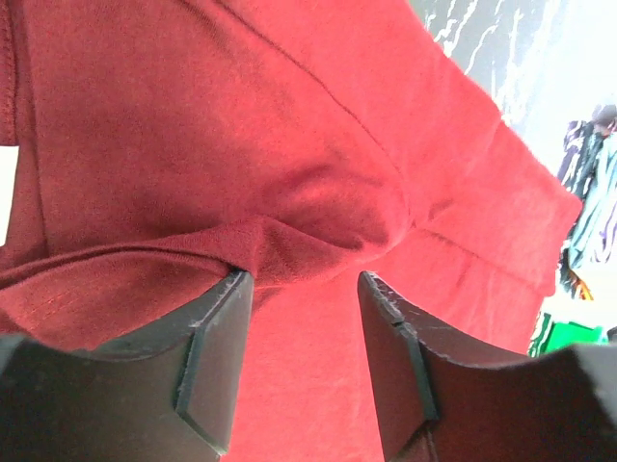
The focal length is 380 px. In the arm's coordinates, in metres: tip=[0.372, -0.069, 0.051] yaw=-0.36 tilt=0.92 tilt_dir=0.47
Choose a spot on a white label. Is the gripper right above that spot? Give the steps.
White label: at (10, 153)
Going straight down, the gripper lands at: (269, 268)
Gap right in the image: about -0.084 m
Gap up in the image: about 0.051 m
Image right, in the arm's axes = (cos(yaw), sin(yaw)) = (cos(-0.36), sin(-0.36)) = (0.936, -0.352)
Image up, in the arm's axes = (-sin(yaw), cos(yaw)) = (0.352, 0.936)
Move = gap right * image right + gap up * image up = -0.084 * (0.936, -0.352) + 0.051 * (0.352, 0.936) = (-0.061, 0.077) m
Target = tip + move = (0.372, -0.069) + (-0.061, 0.077) = (0.311, 0.008) m
Distance to move = sqrt((-0.061)^2 + 0.077^2) = 0.098 m
Lined up (within 0.02 m)? 0.098 >= 0.02, so no
